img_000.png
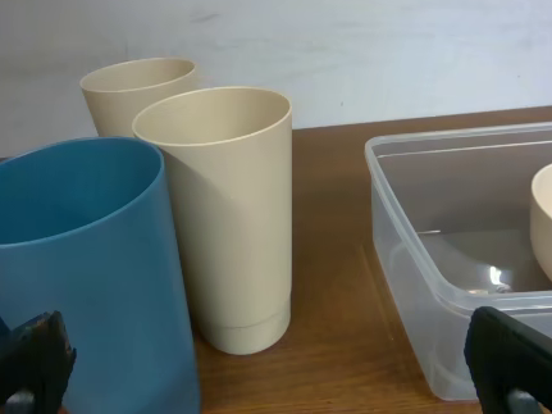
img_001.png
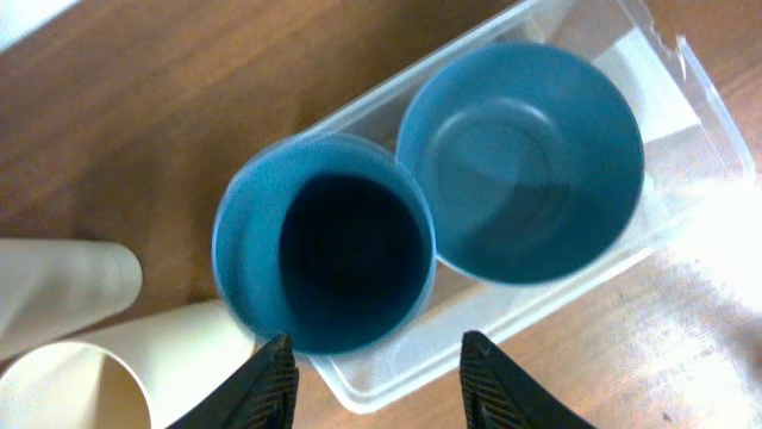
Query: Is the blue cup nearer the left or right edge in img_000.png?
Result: Left
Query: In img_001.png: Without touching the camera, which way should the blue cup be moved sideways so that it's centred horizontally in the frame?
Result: Left
